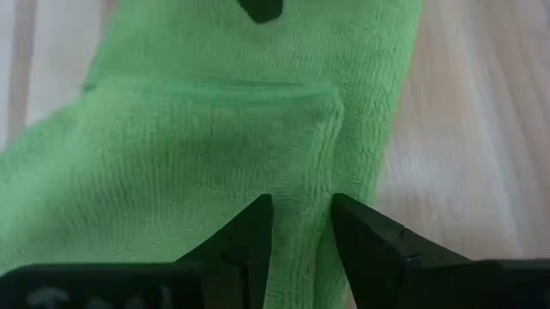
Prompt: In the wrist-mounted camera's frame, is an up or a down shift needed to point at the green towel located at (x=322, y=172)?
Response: up

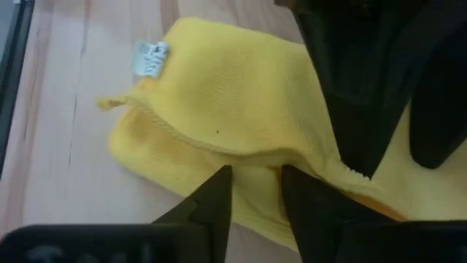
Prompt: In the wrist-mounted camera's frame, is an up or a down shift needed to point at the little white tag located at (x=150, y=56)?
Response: up

